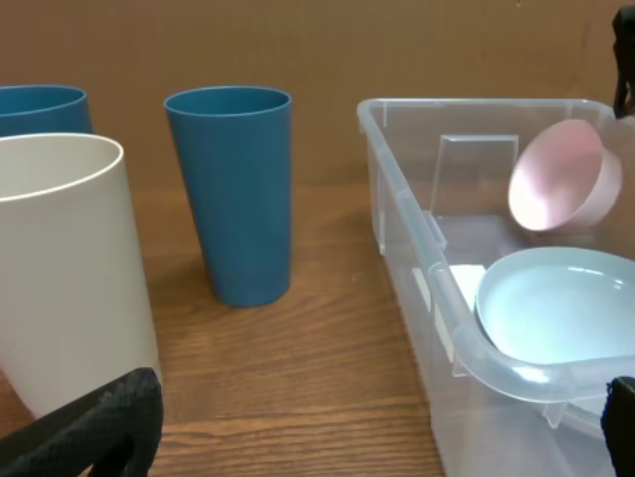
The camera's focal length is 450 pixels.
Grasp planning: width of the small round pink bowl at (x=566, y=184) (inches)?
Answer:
About 4.1 inches.
